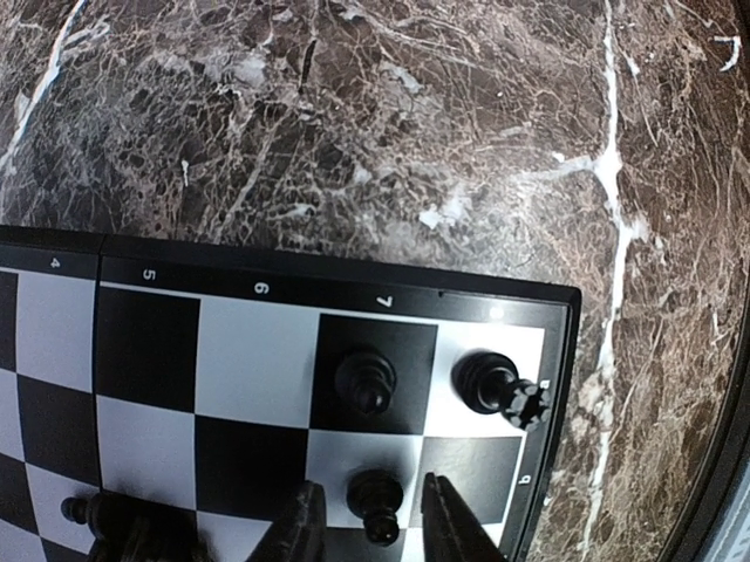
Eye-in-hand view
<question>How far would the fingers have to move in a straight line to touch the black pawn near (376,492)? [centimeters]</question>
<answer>0.6 centimeters</answer>
